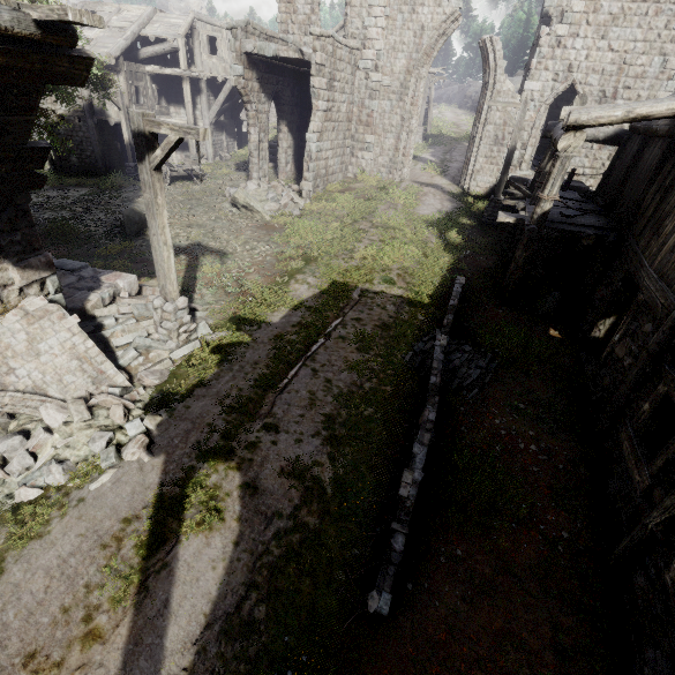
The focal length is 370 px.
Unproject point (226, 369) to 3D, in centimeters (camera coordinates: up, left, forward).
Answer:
(-70, 239, 808)

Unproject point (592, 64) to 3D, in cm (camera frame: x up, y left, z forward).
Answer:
(1228, -1147, 1624)

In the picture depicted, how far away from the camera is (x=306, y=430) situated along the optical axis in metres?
6.86

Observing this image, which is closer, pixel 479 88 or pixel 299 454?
pixel 299 454

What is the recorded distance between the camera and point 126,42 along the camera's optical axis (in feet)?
67.4

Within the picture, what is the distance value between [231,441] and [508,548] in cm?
475

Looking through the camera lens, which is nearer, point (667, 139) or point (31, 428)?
point (31, 428)

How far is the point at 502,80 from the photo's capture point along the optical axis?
17652 mm

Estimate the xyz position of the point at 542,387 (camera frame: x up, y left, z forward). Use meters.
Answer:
(-1.13, -4.70, 8.35)

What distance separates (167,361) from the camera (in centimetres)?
811

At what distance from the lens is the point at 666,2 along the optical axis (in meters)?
14.6

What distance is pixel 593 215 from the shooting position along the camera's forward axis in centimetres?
1122

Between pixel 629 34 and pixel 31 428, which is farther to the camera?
pixel 629 34

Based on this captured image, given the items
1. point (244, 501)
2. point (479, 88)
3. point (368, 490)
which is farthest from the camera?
point (479, 88)

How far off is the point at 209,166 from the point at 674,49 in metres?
24.5

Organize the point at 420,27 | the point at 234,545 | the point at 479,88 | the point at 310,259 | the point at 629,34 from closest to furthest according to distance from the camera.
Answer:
the point at 234,545 < the point at 310,259 < the point at 629,34 < the point at 420,27 < the point at 479,88

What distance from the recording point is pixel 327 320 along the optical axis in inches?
390

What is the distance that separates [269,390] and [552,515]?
18.0ft

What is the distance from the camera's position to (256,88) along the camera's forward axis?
1712 cm

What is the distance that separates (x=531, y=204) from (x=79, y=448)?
1342 cm

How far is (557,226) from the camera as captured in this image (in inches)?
390

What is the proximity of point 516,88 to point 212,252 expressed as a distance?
168 ft

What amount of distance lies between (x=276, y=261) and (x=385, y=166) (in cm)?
1227
